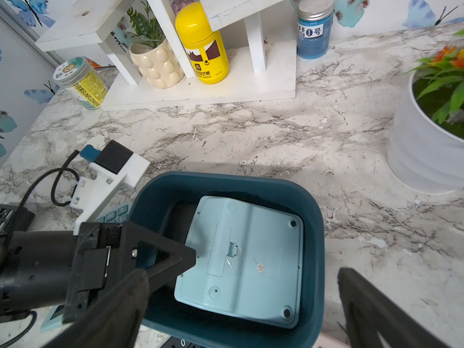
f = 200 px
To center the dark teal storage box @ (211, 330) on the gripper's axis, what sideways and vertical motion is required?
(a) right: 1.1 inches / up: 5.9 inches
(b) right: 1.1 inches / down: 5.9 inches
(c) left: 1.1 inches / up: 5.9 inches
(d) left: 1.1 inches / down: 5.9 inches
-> (d) left: 1.1 inches / down: 5.9 inches
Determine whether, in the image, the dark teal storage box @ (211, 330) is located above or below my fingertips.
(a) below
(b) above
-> (a) below
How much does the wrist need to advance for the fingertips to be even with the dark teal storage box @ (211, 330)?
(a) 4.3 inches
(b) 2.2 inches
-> (b) 2.2 inches
